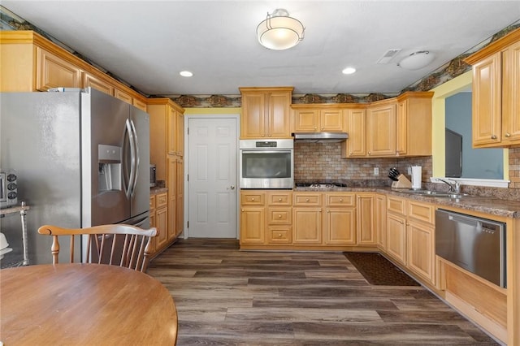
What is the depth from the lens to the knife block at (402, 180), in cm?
363.1
